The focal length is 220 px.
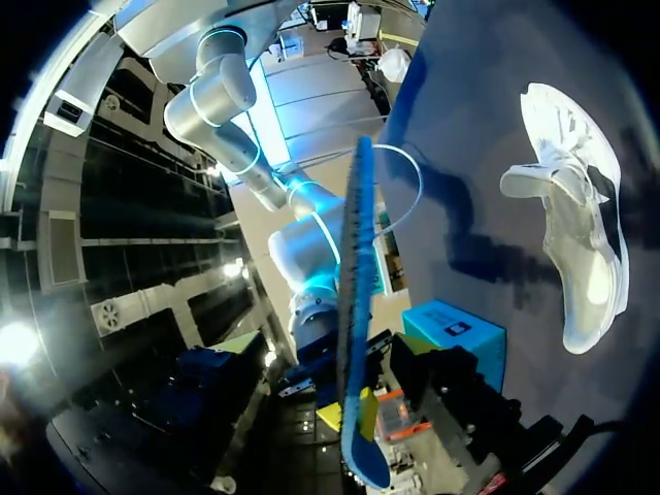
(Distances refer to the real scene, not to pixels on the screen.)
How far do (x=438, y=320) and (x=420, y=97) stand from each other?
1.894 feet

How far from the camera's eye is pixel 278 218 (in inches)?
86.07

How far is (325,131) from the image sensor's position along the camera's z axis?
199.8 centimetres

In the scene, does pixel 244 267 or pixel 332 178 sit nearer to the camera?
pixel 332 178

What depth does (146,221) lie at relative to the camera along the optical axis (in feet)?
11.42

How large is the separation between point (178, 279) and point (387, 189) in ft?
16.60

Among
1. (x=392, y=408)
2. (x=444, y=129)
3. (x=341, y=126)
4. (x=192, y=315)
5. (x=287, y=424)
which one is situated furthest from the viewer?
(x=287, y=424)

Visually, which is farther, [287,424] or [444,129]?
[287,424]

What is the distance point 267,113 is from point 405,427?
3911mm

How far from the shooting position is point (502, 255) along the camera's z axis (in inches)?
12.48

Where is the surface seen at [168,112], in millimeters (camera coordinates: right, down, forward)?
(-305, -268, 267)

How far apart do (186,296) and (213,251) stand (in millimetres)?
1732

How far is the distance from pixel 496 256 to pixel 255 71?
2.04m

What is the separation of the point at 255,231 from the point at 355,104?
1.82m

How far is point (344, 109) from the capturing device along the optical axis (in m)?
2.06

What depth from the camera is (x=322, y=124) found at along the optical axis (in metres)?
2.07

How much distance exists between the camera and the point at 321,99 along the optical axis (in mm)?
2024

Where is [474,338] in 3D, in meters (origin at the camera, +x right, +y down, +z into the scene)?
(0.306, 0.179, 0.353)

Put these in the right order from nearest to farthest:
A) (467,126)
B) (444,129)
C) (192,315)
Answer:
(467,126) < (444,129) < (192,315)

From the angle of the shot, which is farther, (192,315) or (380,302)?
(192,315)

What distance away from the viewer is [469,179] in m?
0.36

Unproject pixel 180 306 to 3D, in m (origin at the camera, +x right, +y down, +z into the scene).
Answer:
(-3.365, 1.237, 4.061)

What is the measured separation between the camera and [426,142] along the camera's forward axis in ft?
1.53
